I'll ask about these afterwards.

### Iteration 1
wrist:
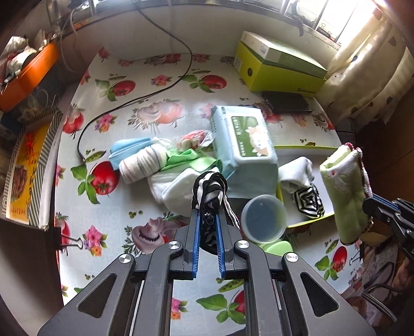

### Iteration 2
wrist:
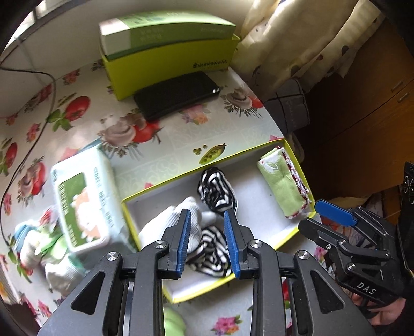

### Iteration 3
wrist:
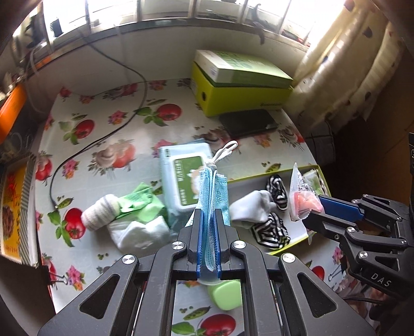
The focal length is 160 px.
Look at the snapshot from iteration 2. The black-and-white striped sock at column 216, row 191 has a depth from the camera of 214 millimetres.
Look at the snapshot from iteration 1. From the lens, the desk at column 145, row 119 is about 311 millimetres away.
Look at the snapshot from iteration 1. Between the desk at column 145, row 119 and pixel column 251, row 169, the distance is 239 millimetres.
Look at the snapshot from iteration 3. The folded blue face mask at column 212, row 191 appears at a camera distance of 131 millimetres.
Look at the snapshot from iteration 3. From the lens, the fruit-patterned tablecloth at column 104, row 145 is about 321 millimetres away.
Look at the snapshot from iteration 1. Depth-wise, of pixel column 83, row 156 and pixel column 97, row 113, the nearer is pixel column 83, row 156.
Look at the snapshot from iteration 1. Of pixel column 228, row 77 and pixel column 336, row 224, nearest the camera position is pixel column 336, row 224.
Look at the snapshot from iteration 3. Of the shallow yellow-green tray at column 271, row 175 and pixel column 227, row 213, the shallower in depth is pixel column 227, row 213.
